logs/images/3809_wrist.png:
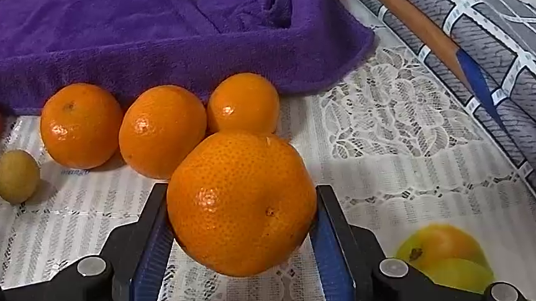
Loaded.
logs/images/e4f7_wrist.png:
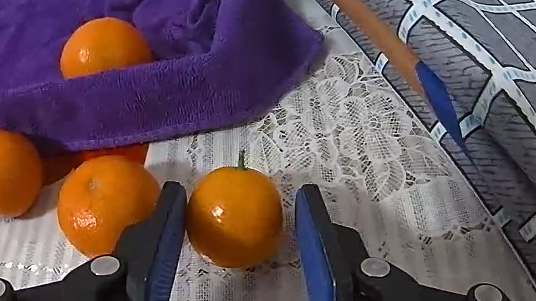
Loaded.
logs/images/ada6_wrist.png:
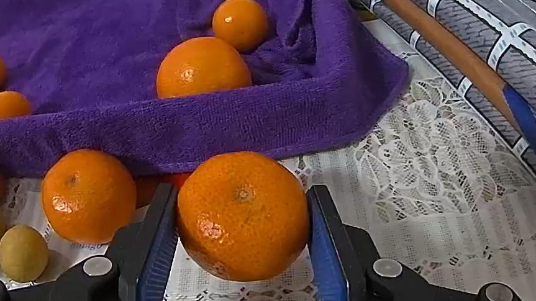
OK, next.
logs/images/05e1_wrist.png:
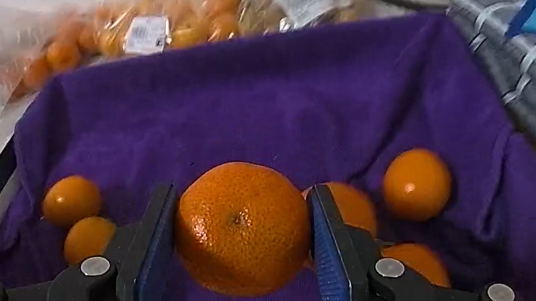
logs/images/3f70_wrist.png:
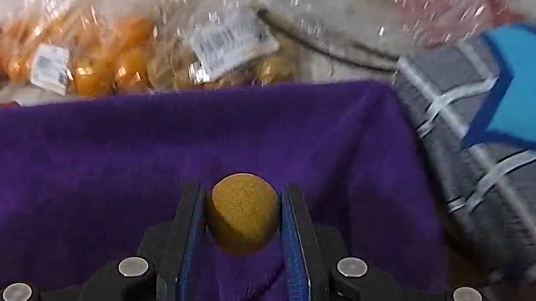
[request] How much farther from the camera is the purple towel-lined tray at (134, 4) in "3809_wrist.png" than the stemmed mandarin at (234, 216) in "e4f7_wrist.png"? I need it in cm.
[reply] 16.6
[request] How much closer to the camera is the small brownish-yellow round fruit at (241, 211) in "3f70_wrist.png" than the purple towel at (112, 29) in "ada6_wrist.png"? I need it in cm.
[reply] 16.9
